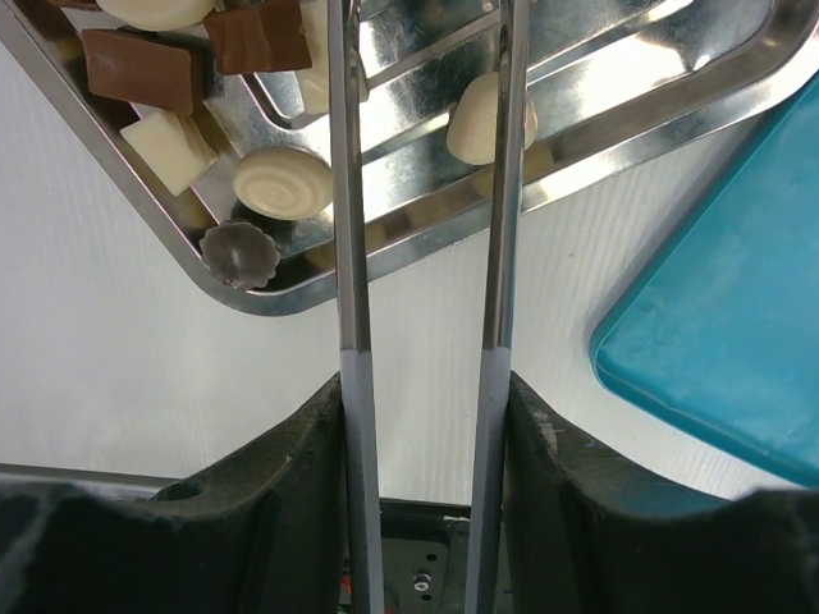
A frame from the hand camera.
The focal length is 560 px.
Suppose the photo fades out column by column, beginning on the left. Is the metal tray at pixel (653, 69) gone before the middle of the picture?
no
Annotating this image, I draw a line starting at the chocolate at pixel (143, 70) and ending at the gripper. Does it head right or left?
right
